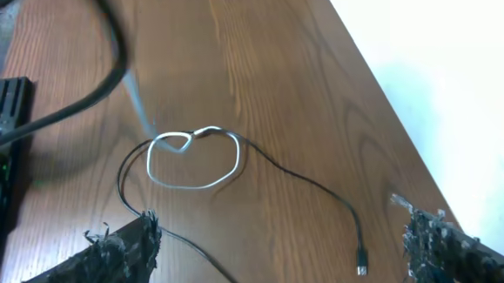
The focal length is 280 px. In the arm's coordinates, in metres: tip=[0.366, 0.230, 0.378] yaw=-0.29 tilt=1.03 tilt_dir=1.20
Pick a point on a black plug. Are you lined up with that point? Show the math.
Black plug: pixel (361, 266)
Where the gripper would land if lowered straight down: below the image
Error right in the image ≈ 0.191 m
Error up in the image ≈ 0.064 m
Image right, in the arm's axes = (cos(yaw), sin(yaw)) = (cos(-0.29), sin(-0.29)) = (0.958, -0.286)
Image up, in the arm's axes = (-sin(yaw), cos(yaw)) = (0.286, 0.958)
Move = error right · image right + error up · image up = 0.191 · (0.958, -0.286) + 0.064 · (0.286, 0.958) = (0.201, 0.007) m
Target = tip + move = (0.366, 0.230) + (0.201, 0.007) = (0.567, 0.237) m
Distance to move = √(0.201² + 0.007²) = 0.201 m
Lined up (within 0.02 m)? 0.201 ≥ 0.02, so no
